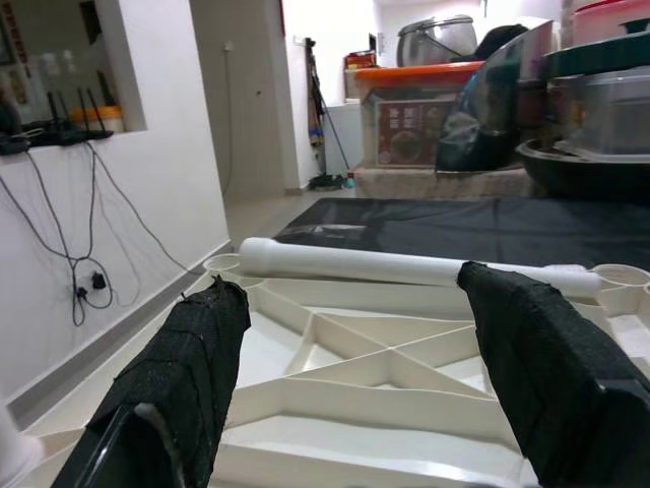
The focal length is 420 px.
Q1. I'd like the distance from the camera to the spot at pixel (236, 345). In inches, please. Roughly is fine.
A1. The camera is 4 in from the spot at pixel (236, 345).

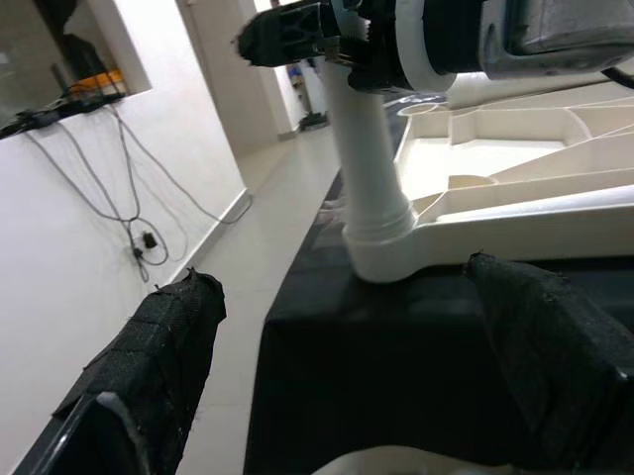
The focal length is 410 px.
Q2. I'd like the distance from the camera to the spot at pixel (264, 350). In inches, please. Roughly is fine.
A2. The camera is 10 in from the spot at pixel (264, 350).

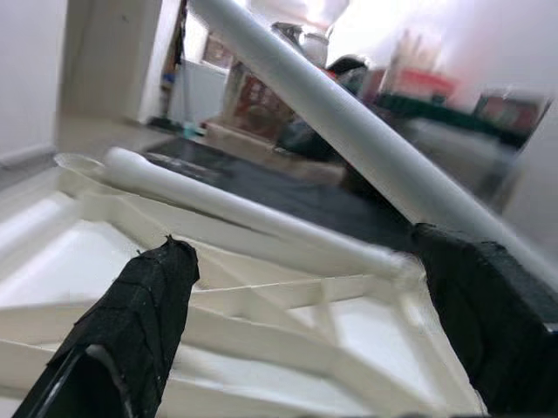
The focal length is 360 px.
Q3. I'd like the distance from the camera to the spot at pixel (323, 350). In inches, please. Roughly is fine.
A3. The camera is 11 in from the spot at pixel (323, 350).

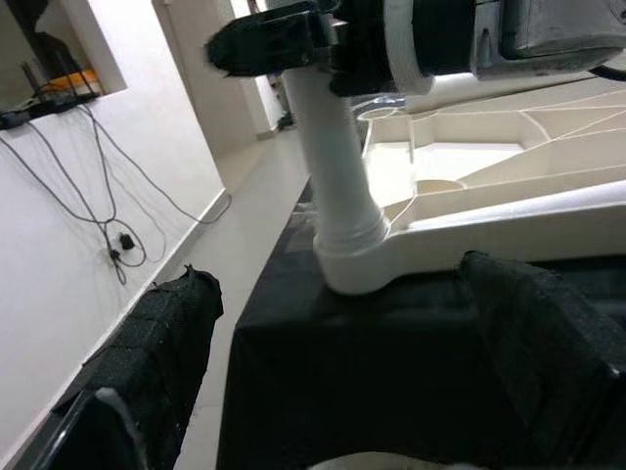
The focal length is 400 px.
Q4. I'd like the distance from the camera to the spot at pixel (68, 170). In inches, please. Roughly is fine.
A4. The camera is 49 in from the spot at pixel (68, 170).

